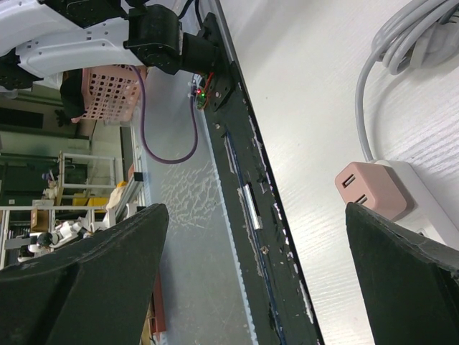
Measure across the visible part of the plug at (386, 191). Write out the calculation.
True size ≈ 5.8 cm
Edge pixels: (339, 173), (413, 202)
Size in the image = √((413 - 339)² + (202 - 173)²) = 79 px
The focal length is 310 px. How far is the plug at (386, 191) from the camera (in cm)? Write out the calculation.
Distance = focal length × true size / size in the image = 310 × 5.8 / 79 = 22.8 cm
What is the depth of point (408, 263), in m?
0.087
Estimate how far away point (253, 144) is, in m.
0.455
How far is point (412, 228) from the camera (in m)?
0.229
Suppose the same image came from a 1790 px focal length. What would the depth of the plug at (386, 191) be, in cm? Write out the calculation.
Distance = focal length × true size / size in the image = 1790 × 5.8 / 79 = 131.4 cm
